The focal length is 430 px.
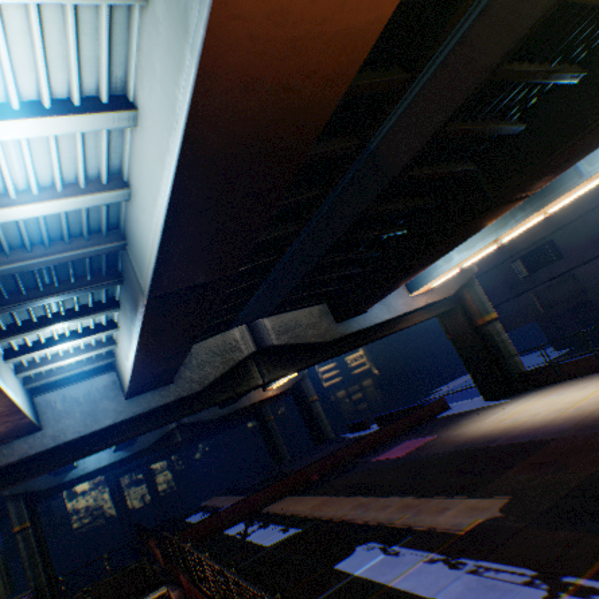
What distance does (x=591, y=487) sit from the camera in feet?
35.6

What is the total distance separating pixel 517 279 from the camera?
123ft

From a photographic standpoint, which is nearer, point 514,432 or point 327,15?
point 327,15

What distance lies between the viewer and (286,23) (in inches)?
164

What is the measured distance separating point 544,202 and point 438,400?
18.4 m

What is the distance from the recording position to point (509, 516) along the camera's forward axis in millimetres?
11017

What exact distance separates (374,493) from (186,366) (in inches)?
379

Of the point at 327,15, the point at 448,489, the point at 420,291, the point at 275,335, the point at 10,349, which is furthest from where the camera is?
the point at 420,291

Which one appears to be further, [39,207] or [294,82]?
[39,207]

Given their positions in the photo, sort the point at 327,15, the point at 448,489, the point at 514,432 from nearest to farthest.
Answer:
1. the point at 327,15
2. the point at 448,489
3. the point at 514,432

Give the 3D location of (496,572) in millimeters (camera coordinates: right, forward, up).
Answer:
(3784, 8733, -5382)

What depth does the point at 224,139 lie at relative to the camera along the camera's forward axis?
206 inches

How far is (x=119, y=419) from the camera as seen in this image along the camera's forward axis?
660 inches

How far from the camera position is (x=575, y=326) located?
39.5 meters

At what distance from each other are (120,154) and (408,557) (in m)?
11.2

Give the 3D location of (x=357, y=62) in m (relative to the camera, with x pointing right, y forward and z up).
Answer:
(0.62, 5.16, 2.70)

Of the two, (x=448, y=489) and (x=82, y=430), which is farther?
(x=82, y=430)

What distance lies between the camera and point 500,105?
39.2 feet

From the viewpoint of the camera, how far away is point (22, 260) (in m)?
7.75

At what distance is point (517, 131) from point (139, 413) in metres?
16.4

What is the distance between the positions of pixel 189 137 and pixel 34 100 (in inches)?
90.1

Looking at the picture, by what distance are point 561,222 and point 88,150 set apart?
35.2m

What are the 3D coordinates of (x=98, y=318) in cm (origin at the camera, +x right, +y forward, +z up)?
(-620, 1258, -59)
